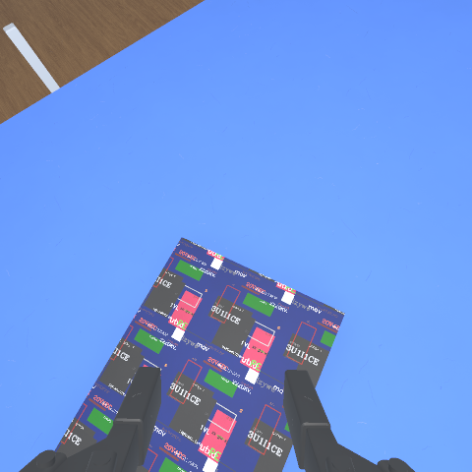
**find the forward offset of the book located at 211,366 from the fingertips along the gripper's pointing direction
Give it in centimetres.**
Approximately 9.3 centimetres

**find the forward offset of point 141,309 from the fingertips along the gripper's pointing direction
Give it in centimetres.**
Approximately 12.0 centimetres

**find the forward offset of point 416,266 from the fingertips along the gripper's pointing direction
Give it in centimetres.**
Approximately 13.2 centimetres

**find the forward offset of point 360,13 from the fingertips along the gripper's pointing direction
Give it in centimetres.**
Approximately 28.9 centimetres

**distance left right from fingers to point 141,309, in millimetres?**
Left 64 millimetres

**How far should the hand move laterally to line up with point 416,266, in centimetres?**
Right 15.1 centimetres

